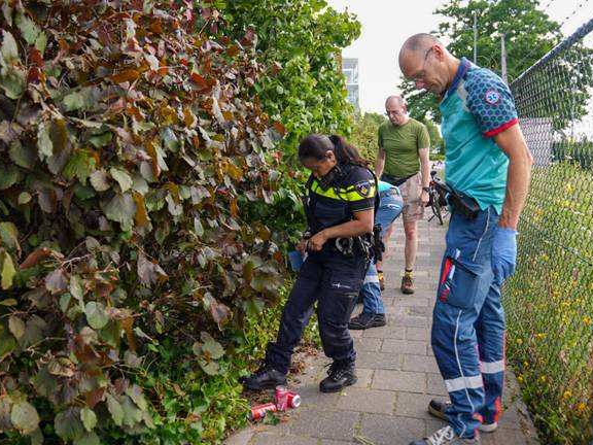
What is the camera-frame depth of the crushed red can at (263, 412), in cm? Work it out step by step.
Edge pixels: (249, 415), (276, 406)
Actual span across the line of sight ≈ 16.9 cm
Span in pixels = √((276 - 249)² + (415 - 406)²) = 28 px
Focal length ≈ 570 px
Distance from the camera = focal length × actual span / span in pixels = 570 × 16.9 / 28 = 344.0 cm
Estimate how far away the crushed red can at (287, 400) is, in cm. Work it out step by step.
Edge pixels: (275, 398), (301, 398)
Actual span across the line of sight ≈ 16.1 cm
Span in pixels = 301 - 275 = 26 px
Distance from the camera = focal length × actual span / span in pixels = 570 × 16.1 / 26 = 353.0 cm
